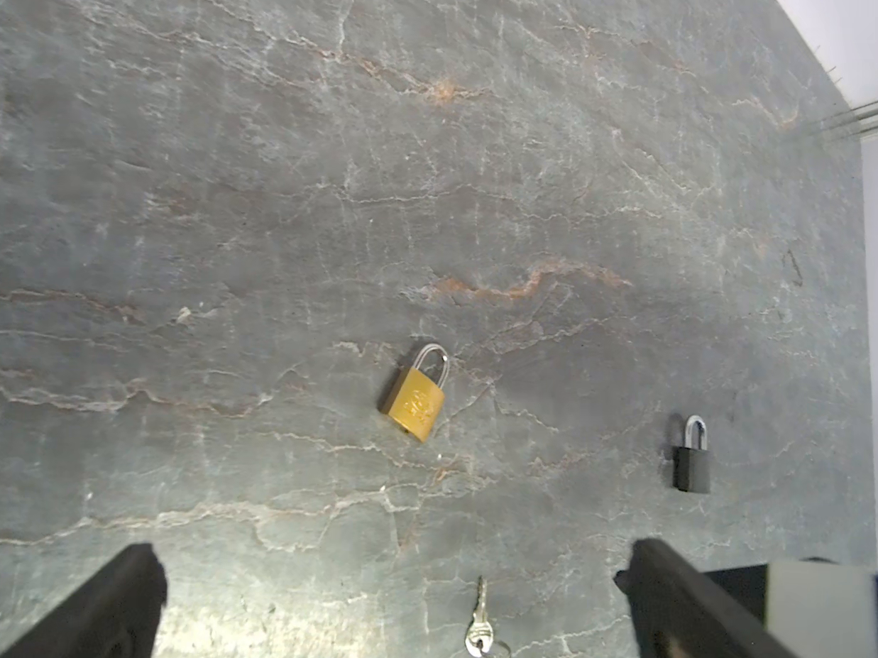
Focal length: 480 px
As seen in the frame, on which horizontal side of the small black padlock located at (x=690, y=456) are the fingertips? Left
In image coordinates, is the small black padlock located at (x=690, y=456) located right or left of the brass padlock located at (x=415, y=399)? Right
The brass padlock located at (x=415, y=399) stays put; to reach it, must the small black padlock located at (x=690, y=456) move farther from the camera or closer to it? Closer
